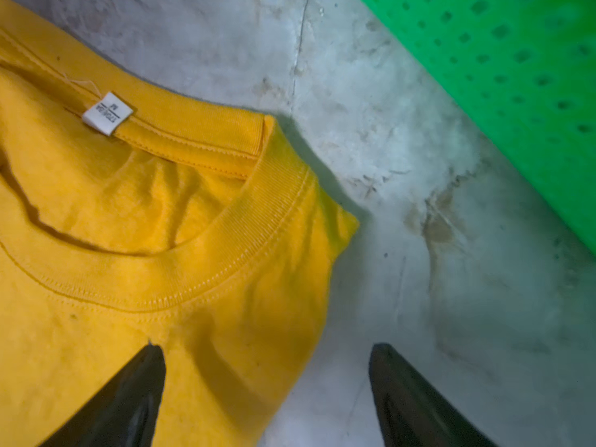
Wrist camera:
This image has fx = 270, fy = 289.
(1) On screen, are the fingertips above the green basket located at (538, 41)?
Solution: no
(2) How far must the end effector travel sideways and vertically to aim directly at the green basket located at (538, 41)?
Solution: 5.7cm to the right / 9.1cm up
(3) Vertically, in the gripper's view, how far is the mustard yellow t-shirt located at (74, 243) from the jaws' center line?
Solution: 2.1cm up
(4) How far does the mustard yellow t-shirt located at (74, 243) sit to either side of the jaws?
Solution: 8.5cm to the left
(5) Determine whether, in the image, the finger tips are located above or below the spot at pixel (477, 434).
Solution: above
